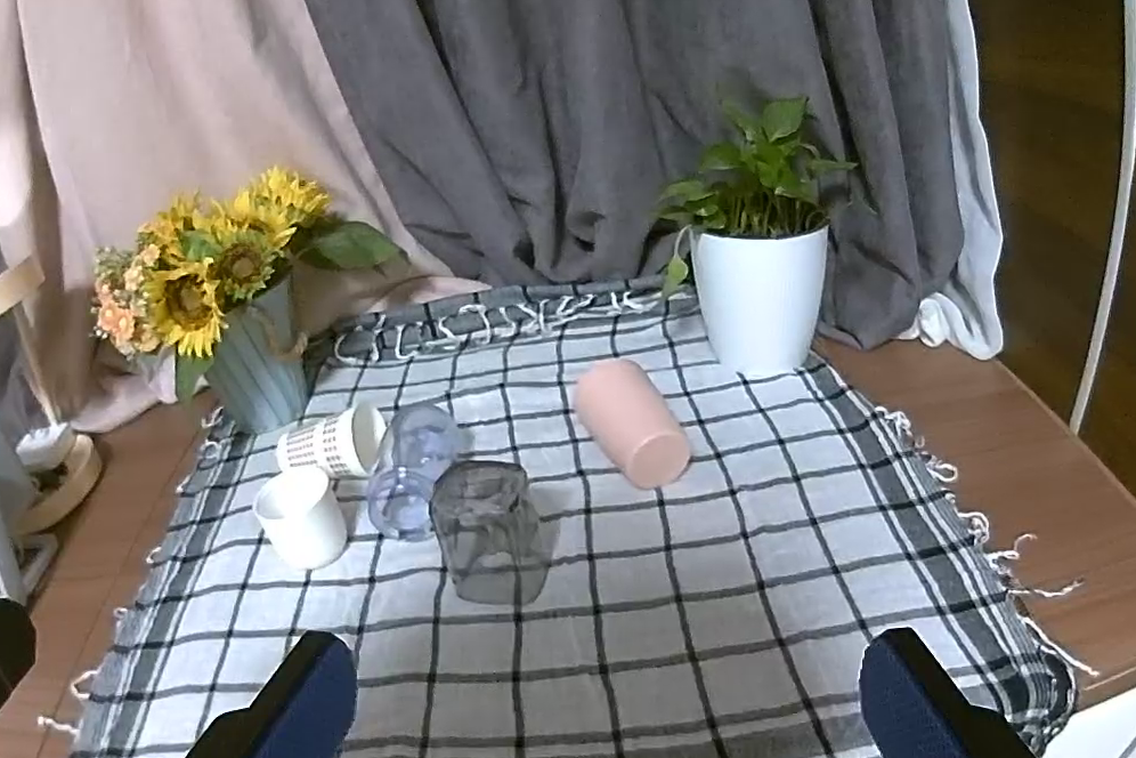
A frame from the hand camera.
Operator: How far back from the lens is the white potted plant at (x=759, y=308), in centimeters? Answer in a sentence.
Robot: From where the picture was taken, the white potted plant at (x=759, y=308) is about 65.7 centimeters away.
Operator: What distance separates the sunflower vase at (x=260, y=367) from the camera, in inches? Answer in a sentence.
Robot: The sunflower vase at (x=260, y=367) appears at a camera distance of 26.9 inches.
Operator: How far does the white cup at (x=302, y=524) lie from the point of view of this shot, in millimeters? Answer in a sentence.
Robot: The white cup at (x=302, y=524) lies at roughly 508 millimeters from the camera.
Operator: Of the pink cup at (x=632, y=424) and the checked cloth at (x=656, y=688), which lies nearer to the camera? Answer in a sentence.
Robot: Comparing how far the pink cup at (x=632, y=424) and the checked cloth at (x=656, y=688) are from the camera, the nearer is the checked cloth.
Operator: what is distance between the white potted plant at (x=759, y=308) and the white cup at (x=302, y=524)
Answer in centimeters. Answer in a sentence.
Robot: The distance separating the white potted plant at (x=759, y=308) and the white cup at (x=302, y=524) is roughly 45.3 centimeters.
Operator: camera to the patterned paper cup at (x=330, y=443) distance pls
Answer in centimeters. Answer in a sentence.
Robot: The patterned paper cup at (x=330, y=443) sits 59.9 centimeters from the camera.
